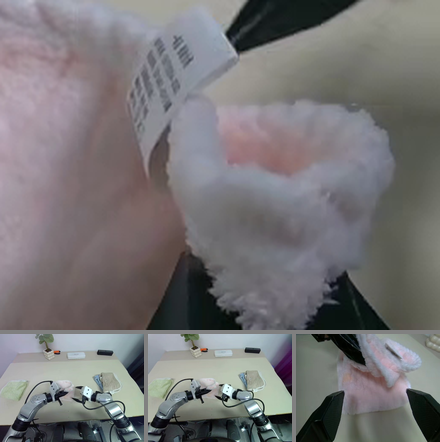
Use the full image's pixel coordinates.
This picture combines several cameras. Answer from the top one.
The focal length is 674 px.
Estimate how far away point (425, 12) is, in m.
0.295
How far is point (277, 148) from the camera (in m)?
0.096
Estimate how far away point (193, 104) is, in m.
0.093
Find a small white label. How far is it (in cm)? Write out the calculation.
Position in the image: (177, 82)
Opposite edges: (132, 120), (217, 23)
Size in the image = √((217 - 132)² + (120 - 23)²) = 129 px
Actual size ≈ 1.9 cm
Depth = focal length × actual size / size in the image = 674 × 1.9 / 129 = 9.9 cm
